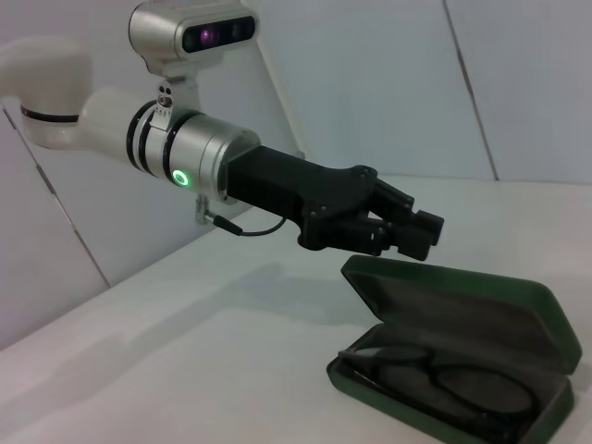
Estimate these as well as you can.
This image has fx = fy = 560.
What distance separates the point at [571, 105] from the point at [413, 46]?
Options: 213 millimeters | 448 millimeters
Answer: 213 millimeters
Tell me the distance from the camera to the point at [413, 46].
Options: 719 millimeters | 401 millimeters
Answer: 719 millimeters
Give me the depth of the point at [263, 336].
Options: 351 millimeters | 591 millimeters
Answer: 591 millimeters
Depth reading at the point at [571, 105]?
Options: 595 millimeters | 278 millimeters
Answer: 595 millimeters
